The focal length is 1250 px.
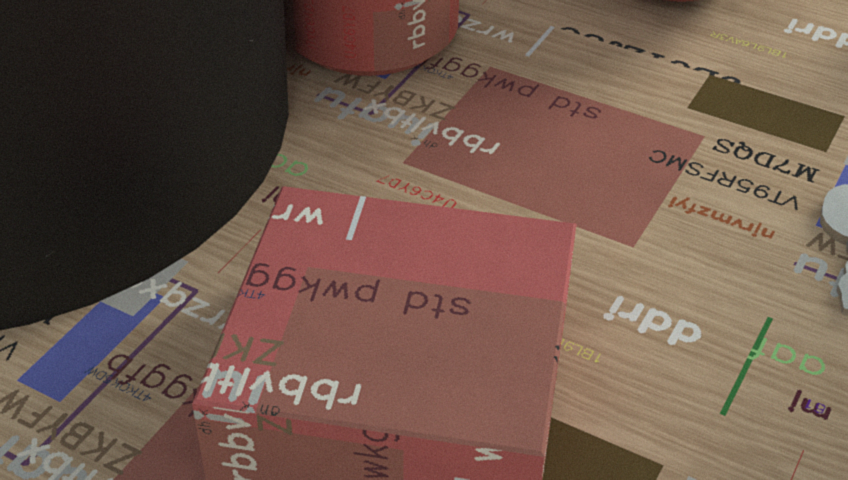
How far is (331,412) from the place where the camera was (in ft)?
0.89

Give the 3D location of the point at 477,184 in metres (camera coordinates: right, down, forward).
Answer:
(0.016, -0.017, 0.376)

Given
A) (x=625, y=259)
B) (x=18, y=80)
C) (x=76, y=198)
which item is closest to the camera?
(x=18, y=80)

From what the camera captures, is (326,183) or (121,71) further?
(326,183)

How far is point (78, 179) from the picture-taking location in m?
0.31

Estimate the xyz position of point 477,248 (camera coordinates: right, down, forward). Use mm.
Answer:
(13, 2, 311)

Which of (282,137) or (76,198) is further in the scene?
(282,137)

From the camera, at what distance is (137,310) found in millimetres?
336

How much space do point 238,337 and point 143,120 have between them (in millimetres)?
64

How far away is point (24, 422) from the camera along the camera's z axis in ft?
1.01

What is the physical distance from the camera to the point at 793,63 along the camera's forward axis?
1.391 ft

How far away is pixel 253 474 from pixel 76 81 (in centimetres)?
10.0

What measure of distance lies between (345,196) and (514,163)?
77mm

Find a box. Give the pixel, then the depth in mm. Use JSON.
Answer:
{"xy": [388, 345], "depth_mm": 287}

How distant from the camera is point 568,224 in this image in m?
0.32

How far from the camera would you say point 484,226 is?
317 millimetres

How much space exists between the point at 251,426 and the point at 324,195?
0.240 feet

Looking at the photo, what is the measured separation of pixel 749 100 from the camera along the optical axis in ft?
1.34
